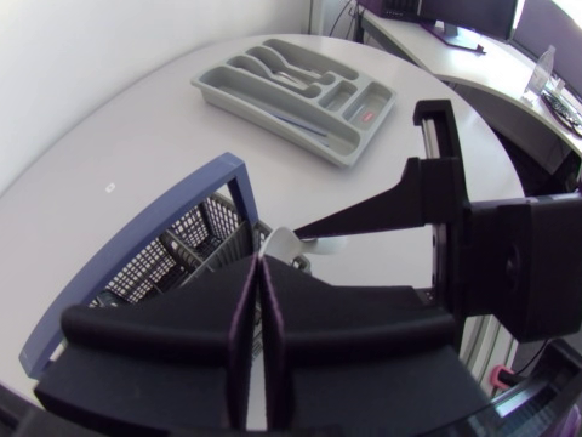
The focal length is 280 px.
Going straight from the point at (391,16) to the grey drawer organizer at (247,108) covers 101 cm.
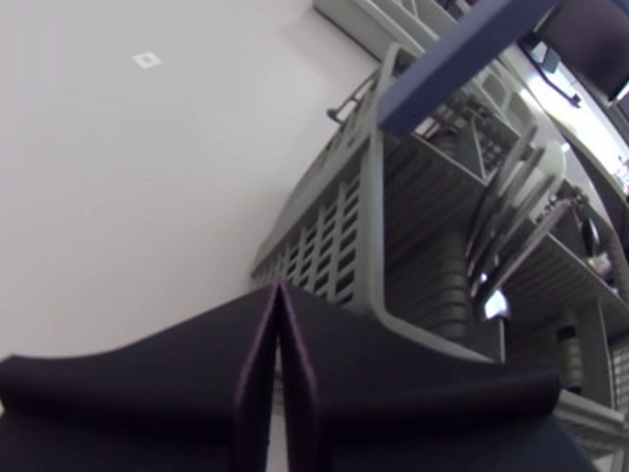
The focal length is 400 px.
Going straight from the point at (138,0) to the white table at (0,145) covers 20 cm.
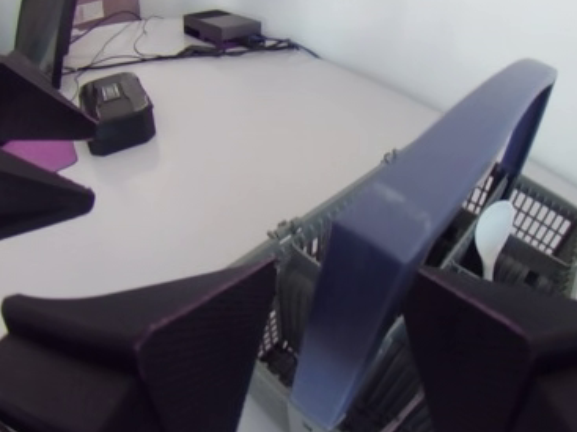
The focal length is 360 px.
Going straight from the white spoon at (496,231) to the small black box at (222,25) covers 79 cm.
